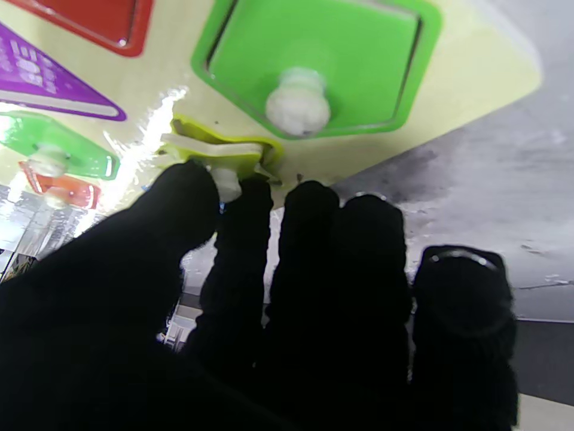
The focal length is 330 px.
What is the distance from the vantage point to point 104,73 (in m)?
0.082

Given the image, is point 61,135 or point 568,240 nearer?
point 61,135

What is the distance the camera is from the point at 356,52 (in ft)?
0.212

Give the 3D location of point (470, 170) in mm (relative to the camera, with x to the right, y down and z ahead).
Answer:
(58, -14, 107)

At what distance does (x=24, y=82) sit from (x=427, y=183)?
0.133 meters

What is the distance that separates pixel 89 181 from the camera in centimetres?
15.7

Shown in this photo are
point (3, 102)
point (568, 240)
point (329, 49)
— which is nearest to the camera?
point (329, 49)

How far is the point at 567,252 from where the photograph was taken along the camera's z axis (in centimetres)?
15.9

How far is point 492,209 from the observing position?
130 millimetres

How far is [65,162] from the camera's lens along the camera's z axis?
134mm

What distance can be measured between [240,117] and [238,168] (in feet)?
0.080

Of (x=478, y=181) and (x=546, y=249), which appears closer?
(x=478, y=181)

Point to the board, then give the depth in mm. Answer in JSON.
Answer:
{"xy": [478, 71], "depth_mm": 66}

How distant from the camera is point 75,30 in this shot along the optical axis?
0.070 meters

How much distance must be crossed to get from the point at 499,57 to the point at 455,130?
27 mm

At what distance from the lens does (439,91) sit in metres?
0.072

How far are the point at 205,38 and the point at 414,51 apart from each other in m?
0.042

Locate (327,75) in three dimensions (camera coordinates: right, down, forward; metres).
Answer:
(0.009, -0.030, 0.071)
